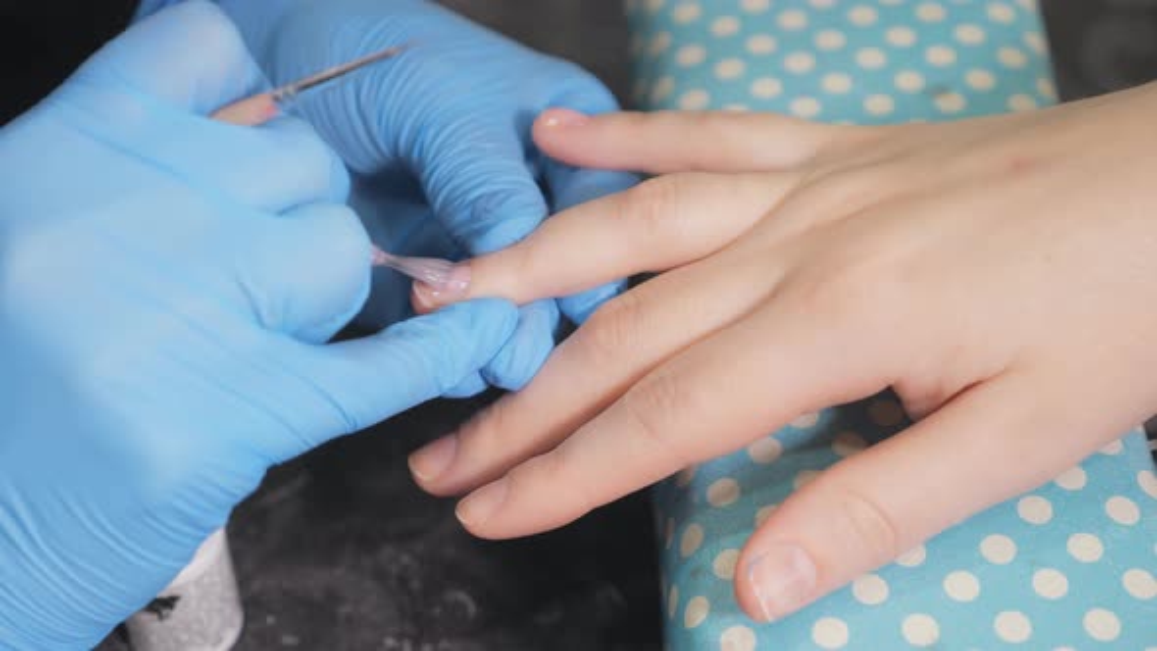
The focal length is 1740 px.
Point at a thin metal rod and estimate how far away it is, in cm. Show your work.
Pixel: (334, 73)
Edges: (273, 97), (404, 46)
Size in pixels = sqrt((404 - 273)^2 + (97 - 46)^2) = 141 px
Physical size ≈ 3.2 cm
Distance from the camera = focal length * physical size / size in pixels = 1740 * 3.2 / 141 = 39.5 cm
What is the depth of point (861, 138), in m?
0.41
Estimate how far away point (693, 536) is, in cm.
37.2
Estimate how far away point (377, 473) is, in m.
0.51
